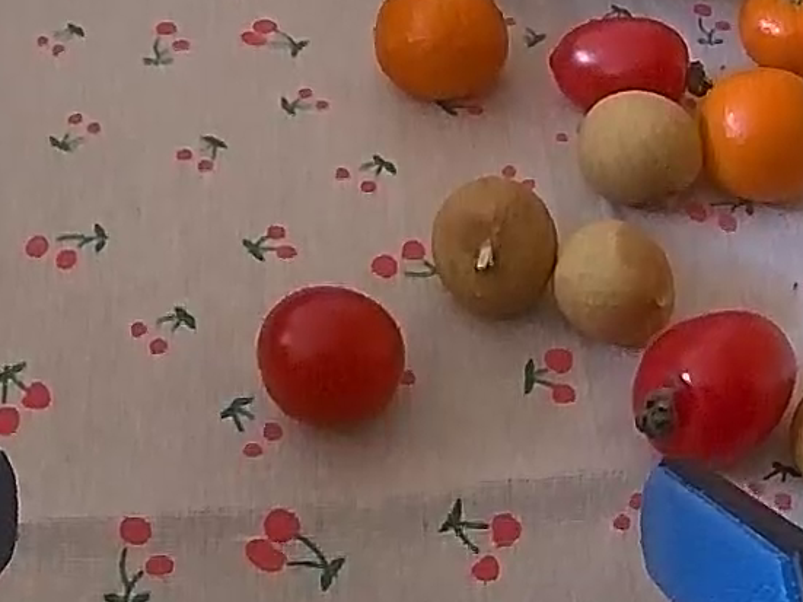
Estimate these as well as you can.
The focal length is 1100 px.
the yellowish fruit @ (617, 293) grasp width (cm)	2.7
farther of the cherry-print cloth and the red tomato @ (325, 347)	cherry-print cloth
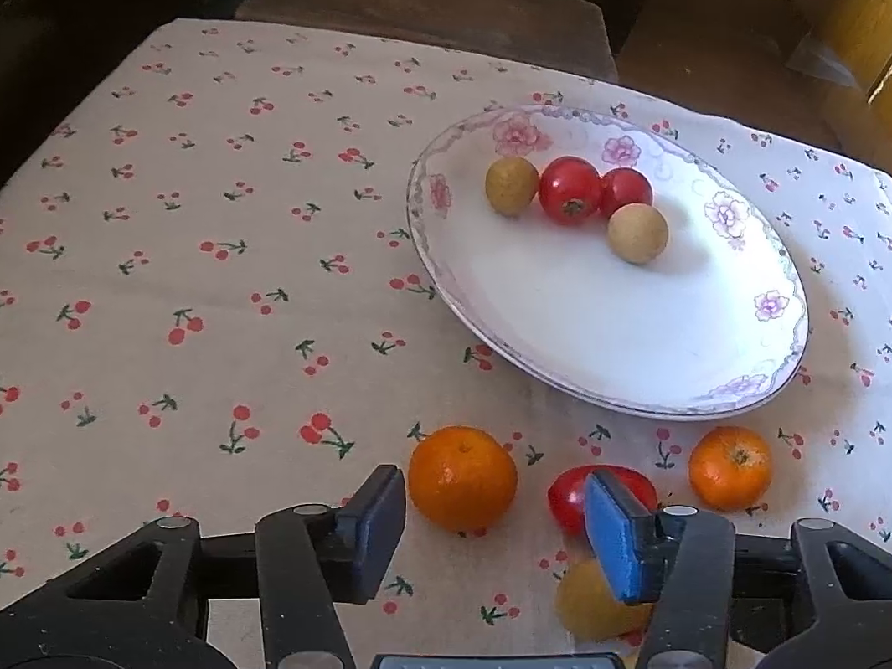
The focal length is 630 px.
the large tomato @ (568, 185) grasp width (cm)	3.0
